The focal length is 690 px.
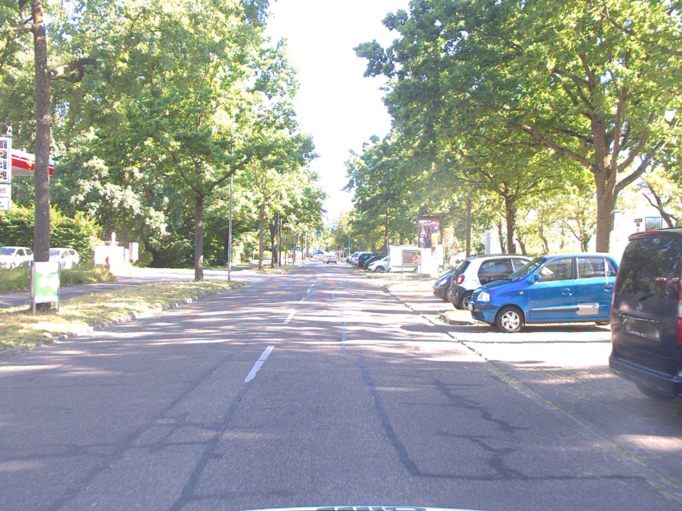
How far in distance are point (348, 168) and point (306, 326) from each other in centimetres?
5065

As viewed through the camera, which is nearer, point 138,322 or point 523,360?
point 523,360

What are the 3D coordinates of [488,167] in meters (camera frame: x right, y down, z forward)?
(7.28, -4.11, 33.99)

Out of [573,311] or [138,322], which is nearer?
[573,311]

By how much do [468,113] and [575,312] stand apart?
15235 millimetres

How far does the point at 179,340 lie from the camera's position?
12.7 metres

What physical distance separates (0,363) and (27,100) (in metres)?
10.6

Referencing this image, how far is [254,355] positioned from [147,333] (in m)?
4.44

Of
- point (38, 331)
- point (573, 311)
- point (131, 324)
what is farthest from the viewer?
point (131, 324)

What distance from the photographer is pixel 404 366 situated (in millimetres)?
9568

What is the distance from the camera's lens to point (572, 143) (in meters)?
28.5

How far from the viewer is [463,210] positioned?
57.3 meters

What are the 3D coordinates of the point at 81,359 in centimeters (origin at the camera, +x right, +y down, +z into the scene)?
(-405, 155, 1071)

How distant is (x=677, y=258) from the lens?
6476 millimetres

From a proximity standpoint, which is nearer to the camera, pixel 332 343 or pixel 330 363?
pixel 330 363

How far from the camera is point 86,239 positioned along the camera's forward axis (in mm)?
43769

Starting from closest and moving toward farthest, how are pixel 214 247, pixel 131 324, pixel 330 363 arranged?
pixel 330 363 < pixel 131 324 < pixel 214 247

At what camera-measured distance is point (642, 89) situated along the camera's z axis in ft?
69.0

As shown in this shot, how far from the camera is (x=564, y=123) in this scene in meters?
26.3

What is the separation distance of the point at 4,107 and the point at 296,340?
12.4 meters

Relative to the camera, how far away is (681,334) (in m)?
6.29

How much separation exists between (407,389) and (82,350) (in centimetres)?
647

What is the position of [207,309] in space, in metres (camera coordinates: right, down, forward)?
(-4.06, 1.56, 20.88)
